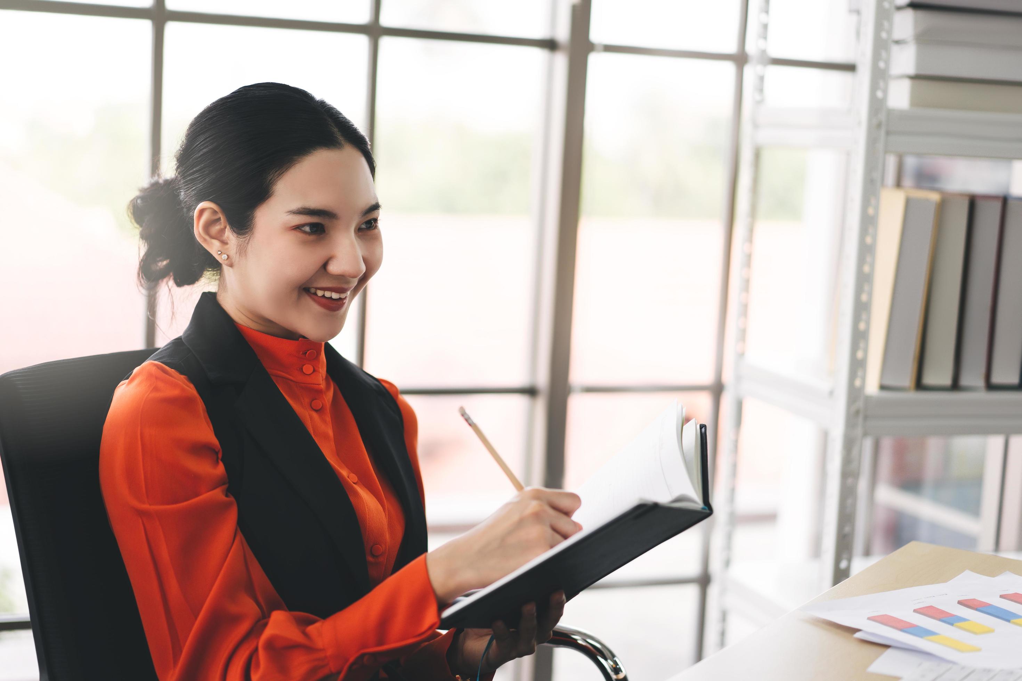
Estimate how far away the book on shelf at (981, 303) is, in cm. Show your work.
Edges: (989, 195), (970, 388)
Real size ≈ 34.4 cm
Size in pixels = √((989 − 970)² + (388 − 195)²) = 194 px
Focal length ≈ 860 px
Depth = focal length × real size ÷ size in pixels = 860 × 34.4 ÷ 194 = 152.5 cm
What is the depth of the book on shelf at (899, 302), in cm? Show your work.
Edges: (910, 190), (893, 389)
Real size ≈ 34.7 cm
Size in pixels = √((910 − 893)² + (389 − 190)²) = 200 px
Depth = focal length × real size ÷ size in pixels = 860 × 34.7 ÷ 200 = 149.2 cm
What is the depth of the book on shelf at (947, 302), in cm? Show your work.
Edges: (953, 193), (936, 388)
Real size ≈ 34.4 cm
Size in pixels = √((953 − 936)² + (388 − 193)²) = 196 px
Depth = focal length × real size ÷ size in pixels = 860 × 34.4 ÷ 196 = 150.9 cm
